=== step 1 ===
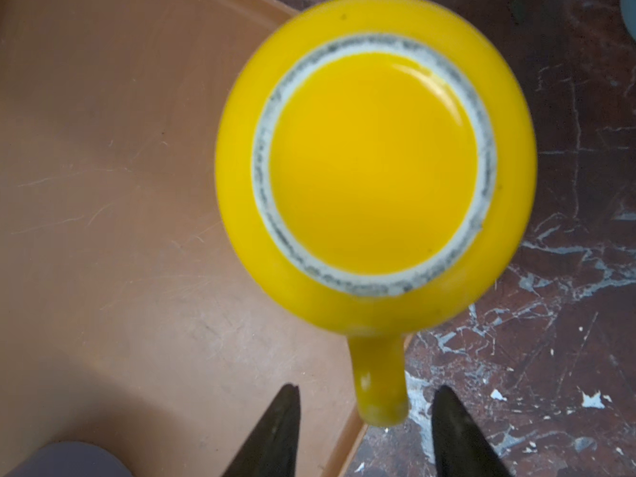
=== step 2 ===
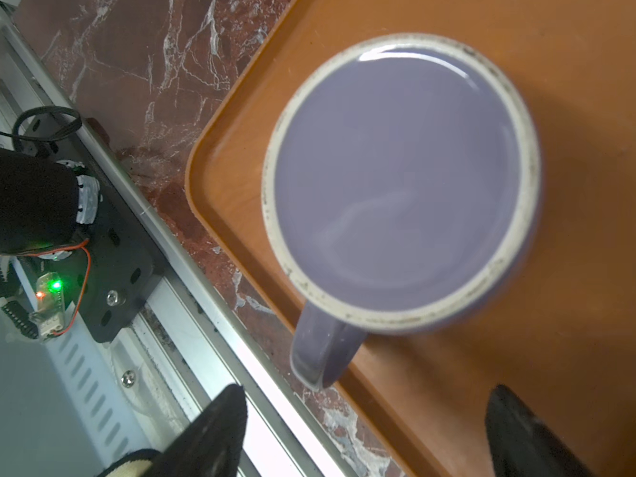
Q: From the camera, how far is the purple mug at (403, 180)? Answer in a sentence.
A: The image puts the purple mug at (403, 180) at a depth of 3.3 inches.
